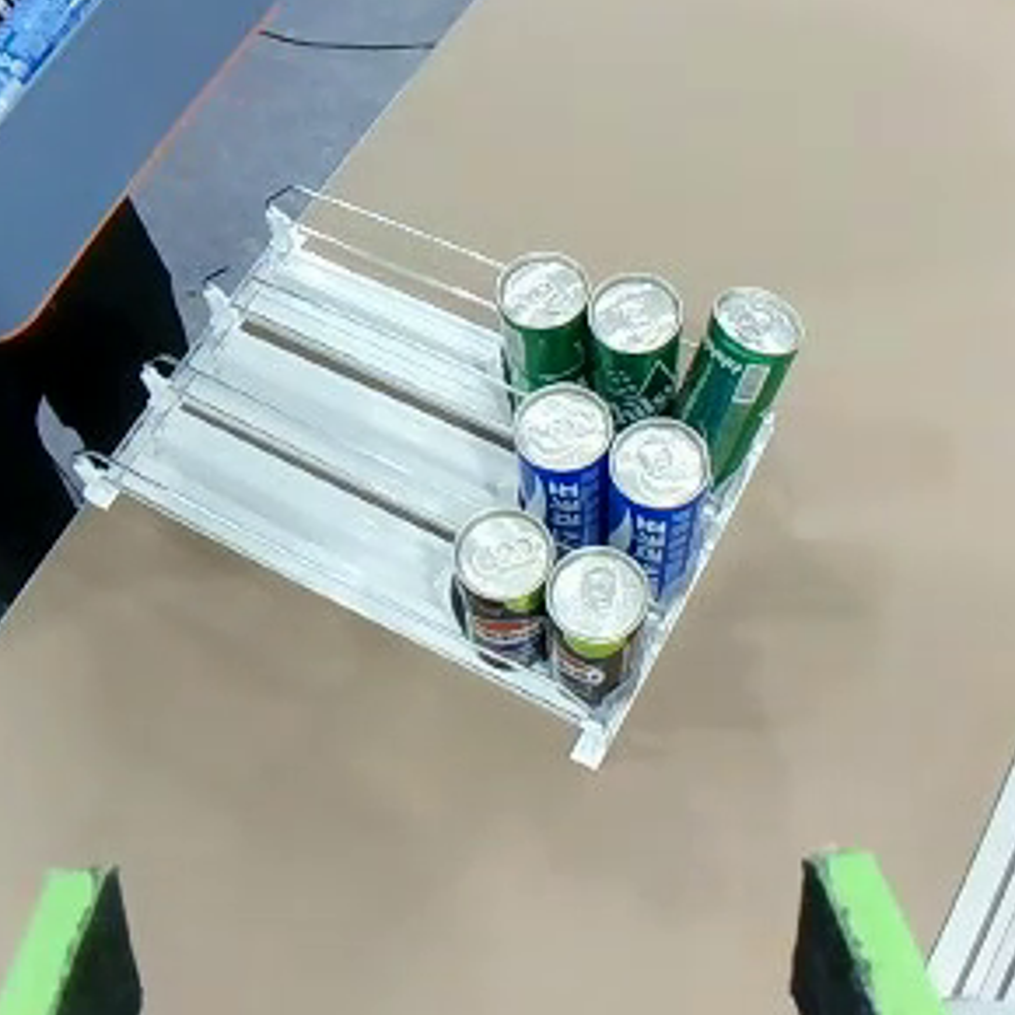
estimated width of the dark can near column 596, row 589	0.045 metres.
